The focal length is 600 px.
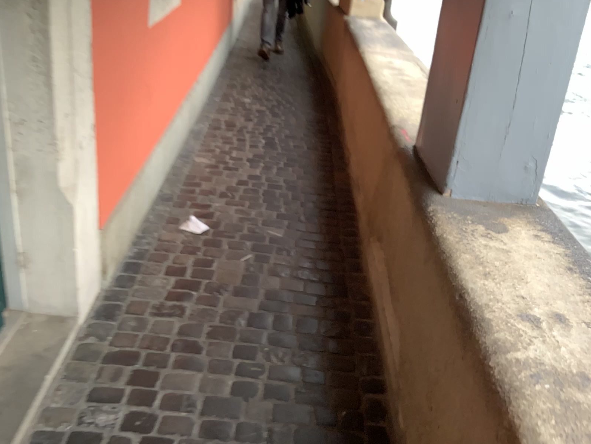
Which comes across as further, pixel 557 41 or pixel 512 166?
pixel 512 166

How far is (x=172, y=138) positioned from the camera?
348cm

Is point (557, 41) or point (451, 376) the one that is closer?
point (451, 376)

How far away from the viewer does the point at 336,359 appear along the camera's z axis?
2103mm

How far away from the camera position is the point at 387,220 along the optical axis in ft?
7.98

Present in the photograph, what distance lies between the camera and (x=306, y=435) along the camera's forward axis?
1.77 m

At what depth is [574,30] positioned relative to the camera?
5.35ft

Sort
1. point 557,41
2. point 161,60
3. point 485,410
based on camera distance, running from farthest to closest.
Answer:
point 161,60, point 557,41, point 485,410

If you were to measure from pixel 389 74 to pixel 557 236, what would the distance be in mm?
1968

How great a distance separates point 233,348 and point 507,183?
1068 millimetres

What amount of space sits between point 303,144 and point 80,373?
8.72 feet

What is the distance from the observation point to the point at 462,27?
1.79 meters

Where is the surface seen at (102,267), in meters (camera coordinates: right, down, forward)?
(-0.72, 0.17, 2.24)

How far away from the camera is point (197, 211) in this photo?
3074mm

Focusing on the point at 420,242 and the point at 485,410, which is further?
the point at 420,242

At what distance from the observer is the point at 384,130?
9.09 feet

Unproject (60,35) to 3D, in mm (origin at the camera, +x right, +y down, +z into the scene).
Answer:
(-665, -528, 1704)

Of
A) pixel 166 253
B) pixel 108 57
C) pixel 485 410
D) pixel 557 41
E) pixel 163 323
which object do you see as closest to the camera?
pixel 485 410

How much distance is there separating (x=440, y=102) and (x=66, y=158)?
47.7 inches

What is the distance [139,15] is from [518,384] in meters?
1.98

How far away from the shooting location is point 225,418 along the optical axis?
179cm

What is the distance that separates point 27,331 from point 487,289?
58.0 inches

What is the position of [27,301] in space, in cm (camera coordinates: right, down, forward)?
(-92, 27, 207)
